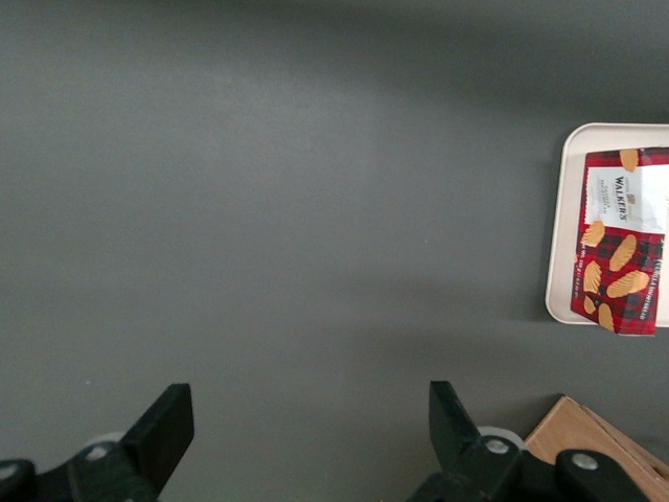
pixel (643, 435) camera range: 588 mm
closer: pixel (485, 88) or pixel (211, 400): Pixel (485, 88)
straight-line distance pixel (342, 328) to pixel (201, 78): 388 mm
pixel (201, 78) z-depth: 529 mm
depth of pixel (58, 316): 597 mm
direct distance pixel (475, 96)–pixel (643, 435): 542 mm
